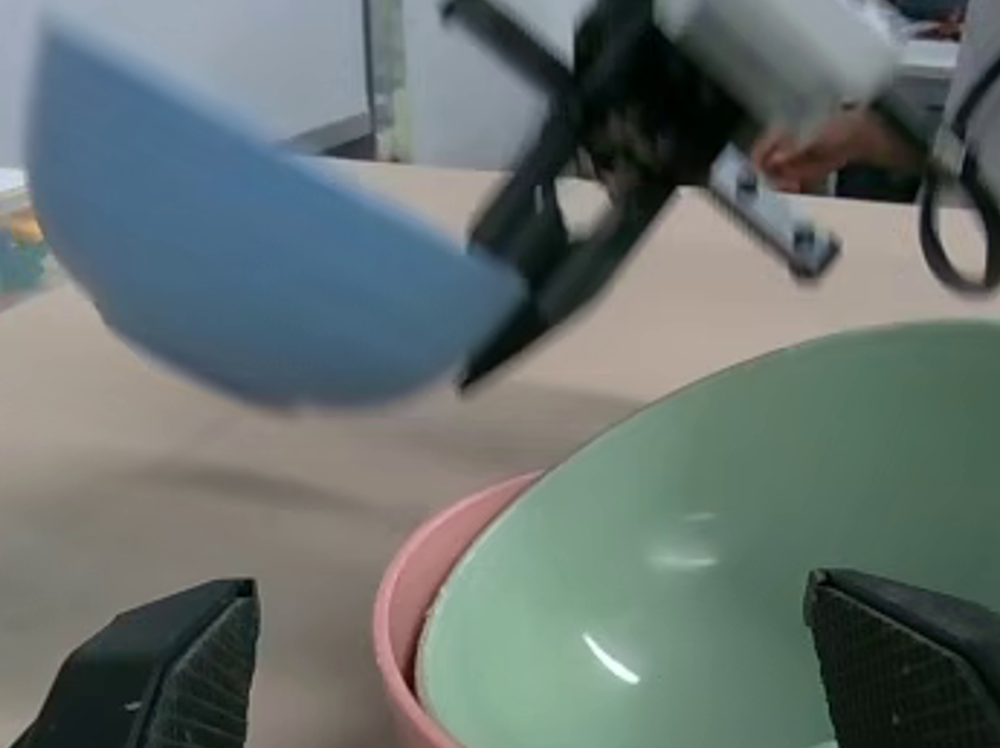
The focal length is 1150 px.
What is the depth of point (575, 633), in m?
0.272
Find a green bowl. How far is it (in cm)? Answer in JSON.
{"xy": [618, 656], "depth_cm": 27.3}
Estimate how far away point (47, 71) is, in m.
0.244
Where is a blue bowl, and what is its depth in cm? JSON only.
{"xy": [375, 323], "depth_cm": 26.1}
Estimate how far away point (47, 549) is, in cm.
37.1
